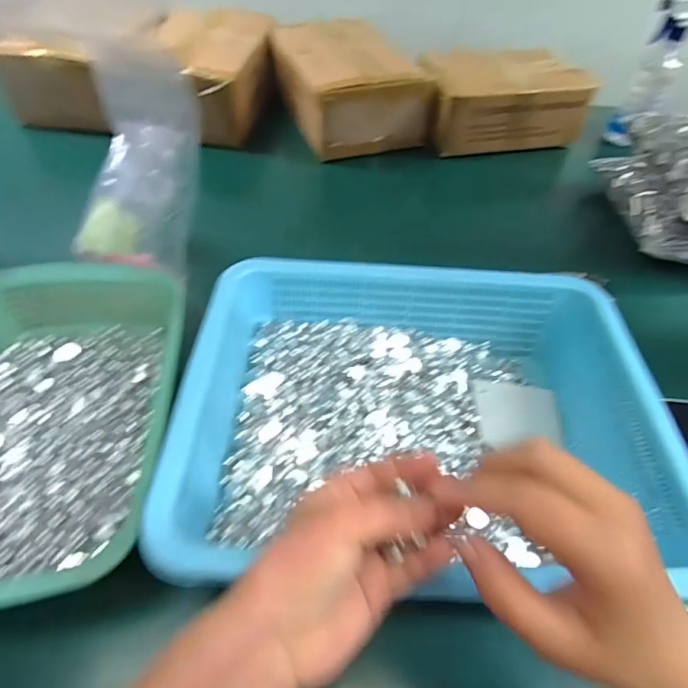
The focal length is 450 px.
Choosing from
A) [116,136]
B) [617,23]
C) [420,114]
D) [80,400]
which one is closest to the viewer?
[80,400]

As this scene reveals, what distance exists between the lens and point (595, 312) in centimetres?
40.8

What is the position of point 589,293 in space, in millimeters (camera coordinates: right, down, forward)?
(224, -46, 411)

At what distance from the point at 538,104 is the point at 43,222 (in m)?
0.927

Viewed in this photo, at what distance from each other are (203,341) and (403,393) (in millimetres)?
189

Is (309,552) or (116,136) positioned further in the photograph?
(116,136)

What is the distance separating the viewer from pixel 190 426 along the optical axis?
1.086 feet

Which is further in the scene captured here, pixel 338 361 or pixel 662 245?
pixel 662 245

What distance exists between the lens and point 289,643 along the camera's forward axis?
0.178 meters

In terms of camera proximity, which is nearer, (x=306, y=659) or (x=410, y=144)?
(x=306, y=659)

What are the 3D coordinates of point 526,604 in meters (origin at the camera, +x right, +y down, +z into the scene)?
(0.074, 0.106, 0.184)

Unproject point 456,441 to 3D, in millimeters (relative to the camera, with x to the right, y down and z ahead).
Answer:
(103, 89, 410)

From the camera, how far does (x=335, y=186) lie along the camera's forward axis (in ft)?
2.688

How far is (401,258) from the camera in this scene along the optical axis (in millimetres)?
911

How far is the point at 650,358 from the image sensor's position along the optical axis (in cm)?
60.3

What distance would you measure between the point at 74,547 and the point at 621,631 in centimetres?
34.6

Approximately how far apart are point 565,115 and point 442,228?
0.926 ft

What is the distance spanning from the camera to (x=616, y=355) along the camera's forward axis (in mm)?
385

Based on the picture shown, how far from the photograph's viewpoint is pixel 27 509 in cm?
34.9

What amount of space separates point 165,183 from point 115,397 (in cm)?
24.8

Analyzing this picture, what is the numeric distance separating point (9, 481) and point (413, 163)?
0.755 metres

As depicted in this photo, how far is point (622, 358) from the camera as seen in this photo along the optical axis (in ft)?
1.243

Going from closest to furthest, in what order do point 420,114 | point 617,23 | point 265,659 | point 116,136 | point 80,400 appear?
1. point 265,659
2. point 80,400
3. point 116,136
4. point 420,114
5. point 617,23
